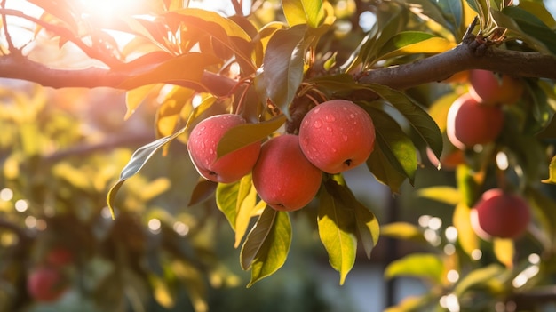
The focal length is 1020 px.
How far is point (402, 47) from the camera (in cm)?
98.0
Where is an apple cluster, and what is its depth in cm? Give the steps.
Position in the image: (287, 153)
Edge pixels: (194, 165), (374, 140)
Apparent size = √((374 - 194)² + (165 - 140)²) = 182 px
True size ≈ 16.0 cm
Depth = focal length · true size / apparent size = 1020 · 16.0 / 182 = 89.7 cm
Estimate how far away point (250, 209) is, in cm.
108.0
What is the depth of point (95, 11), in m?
0.989
